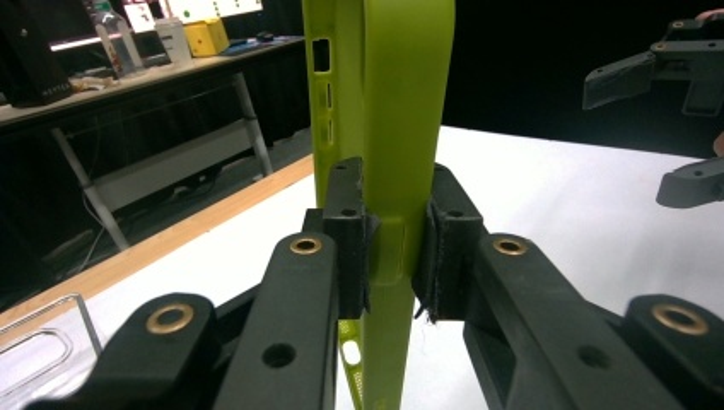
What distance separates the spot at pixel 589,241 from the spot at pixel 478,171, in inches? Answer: 6.6 inches
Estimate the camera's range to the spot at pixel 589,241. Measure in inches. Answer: 13.1 inches
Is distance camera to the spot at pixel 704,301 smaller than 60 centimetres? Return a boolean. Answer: true
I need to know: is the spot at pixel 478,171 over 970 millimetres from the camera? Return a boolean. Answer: false
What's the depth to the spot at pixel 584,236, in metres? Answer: 0.340 metres
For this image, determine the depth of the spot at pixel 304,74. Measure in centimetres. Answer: 250.9 centimetres
